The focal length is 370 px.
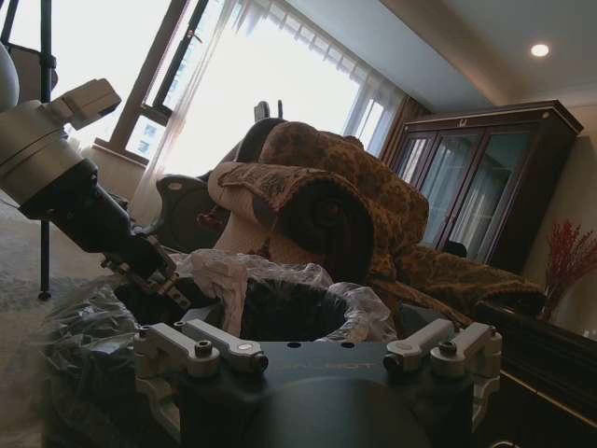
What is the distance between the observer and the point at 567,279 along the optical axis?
7.676ft

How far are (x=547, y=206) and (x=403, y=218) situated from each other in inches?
64.34

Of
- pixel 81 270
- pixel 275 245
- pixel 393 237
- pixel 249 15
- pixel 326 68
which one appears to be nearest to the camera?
pixel 275 245

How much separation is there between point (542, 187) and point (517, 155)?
11.61 inches

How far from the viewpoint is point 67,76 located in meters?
2.796

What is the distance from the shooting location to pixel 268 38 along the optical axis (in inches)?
130.04

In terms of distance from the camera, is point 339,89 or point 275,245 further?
point 339,89

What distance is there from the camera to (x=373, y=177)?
1.744 m

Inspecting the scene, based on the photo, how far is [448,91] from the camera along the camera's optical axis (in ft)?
11.466

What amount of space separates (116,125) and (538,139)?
10.687ft

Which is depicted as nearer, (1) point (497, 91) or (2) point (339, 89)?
(1) point (497, 91)

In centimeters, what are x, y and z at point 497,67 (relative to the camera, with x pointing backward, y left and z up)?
(-314.9, -177.0, 137.6)

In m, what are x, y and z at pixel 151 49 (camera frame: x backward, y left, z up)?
(-3.034, 1.195, 1.472)

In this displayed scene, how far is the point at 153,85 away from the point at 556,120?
3.158 m

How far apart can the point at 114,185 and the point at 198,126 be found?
0.850m

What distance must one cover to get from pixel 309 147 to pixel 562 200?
2.234 meters

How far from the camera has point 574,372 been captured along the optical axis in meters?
0.529

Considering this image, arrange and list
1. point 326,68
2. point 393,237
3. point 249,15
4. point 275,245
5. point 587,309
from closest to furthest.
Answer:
point 275,245 < point 393,237 < point 587,309 < point 249,15 < point 326,68

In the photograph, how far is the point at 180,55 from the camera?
293.1 centimetres

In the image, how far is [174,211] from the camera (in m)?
2.425

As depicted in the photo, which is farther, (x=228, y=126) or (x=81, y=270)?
(x=228, y=126)

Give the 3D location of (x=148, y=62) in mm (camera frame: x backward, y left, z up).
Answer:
(-3037, 1219, 1371)

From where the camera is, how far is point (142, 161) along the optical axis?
121.18 inches
